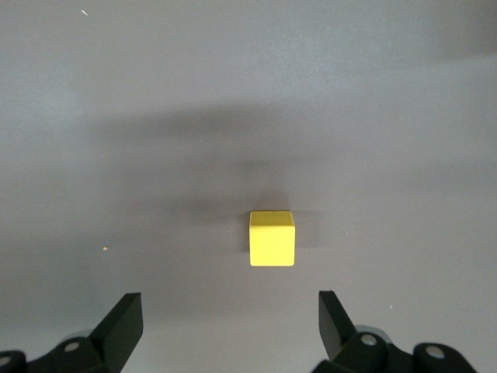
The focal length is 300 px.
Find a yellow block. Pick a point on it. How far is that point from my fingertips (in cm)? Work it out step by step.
Where the fingertips would meet: at (230, 297), depth ≈ 16.4 cm
Yellow block: at (272, 232), depth ≈ 33.0 cm
Ahead = object depth − fingertip depth = 33.0 − 16.4 = 16.6 cm
Right of the fingertips ≈ 3.5 cm
Down from the fingertips ≈ -1.0 cm
Straight-line distance = √(ahead² + right² + down²) = √(16.6² + 3.5² + (-1.0)²) = 17.0 cm
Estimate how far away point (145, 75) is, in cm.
33.1
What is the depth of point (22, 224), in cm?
39.1
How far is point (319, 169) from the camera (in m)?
0.36
